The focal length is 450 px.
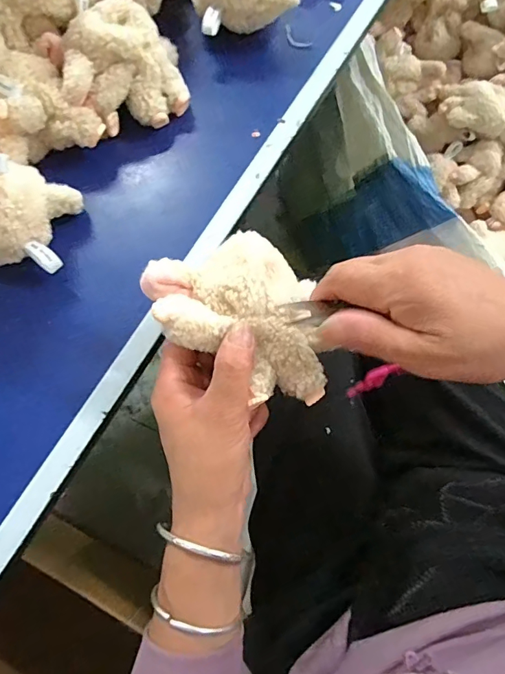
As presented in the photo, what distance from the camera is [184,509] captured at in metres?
0.28

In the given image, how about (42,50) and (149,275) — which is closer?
(149,275)

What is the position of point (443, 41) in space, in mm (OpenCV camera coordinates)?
(306, -473, 721)

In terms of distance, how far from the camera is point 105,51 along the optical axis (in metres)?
0.37

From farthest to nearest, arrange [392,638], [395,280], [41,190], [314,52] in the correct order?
[314,52] > [41,190] > [392,638] > [395,280]

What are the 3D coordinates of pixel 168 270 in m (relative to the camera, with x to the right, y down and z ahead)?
(-0.054, -0.042, 0.287)

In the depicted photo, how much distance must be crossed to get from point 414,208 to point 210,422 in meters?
0.49

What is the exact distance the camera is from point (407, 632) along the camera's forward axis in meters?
0.31

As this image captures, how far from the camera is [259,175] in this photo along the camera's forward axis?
0.41 m

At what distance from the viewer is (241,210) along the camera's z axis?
40.4 centimetres

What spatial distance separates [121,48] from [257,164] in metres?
0.14

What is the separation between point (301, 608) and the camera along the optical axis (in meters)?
0.39

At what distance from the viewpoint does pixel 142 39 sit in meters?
0.39

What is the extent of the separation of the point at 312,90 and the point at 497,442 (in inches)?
15.14

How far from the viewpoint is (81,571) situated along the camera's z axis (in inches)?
22.33

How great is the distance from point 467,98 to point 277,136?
41.6 centimetres

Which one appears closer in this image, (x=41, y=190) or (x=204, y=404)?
(x=204, y=404)

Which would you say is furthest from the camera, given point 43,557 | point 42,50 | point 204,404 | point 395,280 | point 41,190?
point 43,557

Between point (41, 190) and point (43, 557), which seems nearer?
point (41, 190)

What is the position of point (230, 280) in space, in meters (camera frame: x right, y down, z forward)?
(-0.014, -0.036, 0.287)

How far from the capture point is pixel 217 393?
0.893 feet

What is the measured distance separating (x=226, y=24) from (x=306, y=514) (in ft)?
1.56
